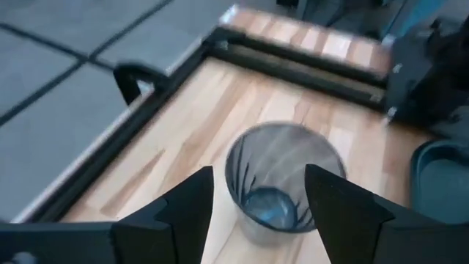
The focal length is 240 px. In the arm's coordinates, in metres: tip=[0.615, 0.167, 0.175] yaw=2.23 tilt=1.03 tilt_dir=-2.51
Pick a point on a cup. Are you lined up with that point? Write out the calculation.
Cup: at (282, 182)
Going straight down, the gripper lands at: (249, 221)
Error right in the image ≈ 0.045 m
Error up in the image ≈ 0.071 m
Image right, in the arm's axes = (cos(yaw), sin(yaw)) = (cos(2.23), sin(2.23)) = (-0.612, 0.790)
Image up, in the arm's axes = (-sin(yaw), cos(yaw)) = (-0.790, -0.612)
Move = error right × image right + error up × image up = 0.045 × (-0.612, 0.790) + 0.071 × (-0.790, -0.612) = (-0.084, -0.008) m
New position = tip + move = (0.615, 0.167) + (-0.084, -0.008) = (0.531, 0.159) m
Distance to move = √((-0.084)² + (-0.008)²) = 0.084 m
Lined up (within 0.02 m)? 0.084 ≥ 0.02, so no
